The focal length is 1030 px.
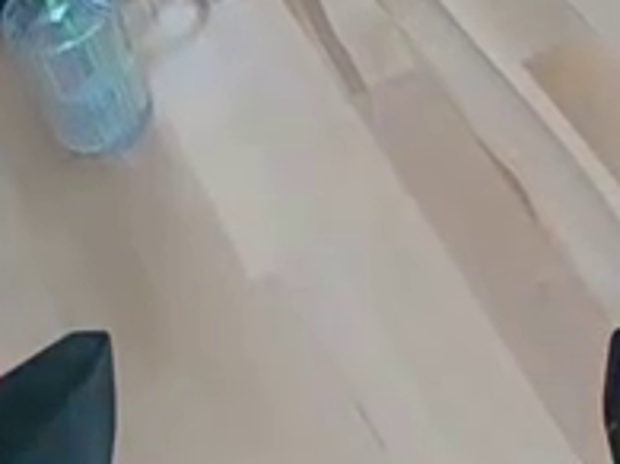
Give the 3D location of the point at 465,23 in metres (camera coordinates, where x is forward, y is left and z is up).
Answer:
(0.603, -0.090, 0.121)

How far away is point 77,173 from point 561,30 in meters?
0.28

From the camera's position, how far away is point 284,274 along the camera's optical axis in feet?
1.73

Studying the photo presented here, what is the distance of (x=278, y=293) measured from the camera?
52.1 centimetres

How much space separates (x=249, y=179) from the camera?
0.56m

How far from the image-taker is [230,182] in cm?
56.2

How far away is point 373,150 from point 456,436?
0.545 feet

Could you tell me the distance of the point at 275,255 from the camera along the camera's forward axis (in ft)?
1.75

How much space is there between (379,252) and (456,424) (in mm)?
98

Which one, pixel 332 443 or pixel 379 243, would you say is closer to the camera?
pixel 332 443

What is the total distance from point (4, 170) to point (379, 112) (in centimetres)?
21.6

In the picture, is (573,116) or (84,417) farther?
(573,116)

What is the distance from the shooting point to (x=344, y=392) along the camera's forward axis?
488 millimetres

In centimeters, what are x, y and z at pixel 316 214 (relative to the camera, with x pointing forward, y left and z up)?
(54.3, -0.3, 0.9)

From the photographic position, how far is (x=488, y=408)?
475 mm

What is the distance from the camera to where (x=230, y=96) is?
594mm

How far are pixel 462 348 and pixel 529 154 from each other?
11.8cm

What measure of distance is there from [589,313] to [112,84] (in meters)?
0.27

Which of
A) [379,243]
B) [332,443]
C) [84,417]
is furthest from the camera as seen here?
[379,243]

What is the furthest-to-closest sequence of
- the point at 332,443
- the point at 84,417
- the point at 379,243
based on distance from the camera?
1. the point at 379,243
2. the point at 332,443
3. the point at 84,417

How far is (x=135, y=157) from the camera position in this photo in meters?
0.58

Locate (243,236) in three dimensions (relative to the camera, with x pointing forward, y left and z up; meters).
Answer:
(0.541, 0.035, -0.002)
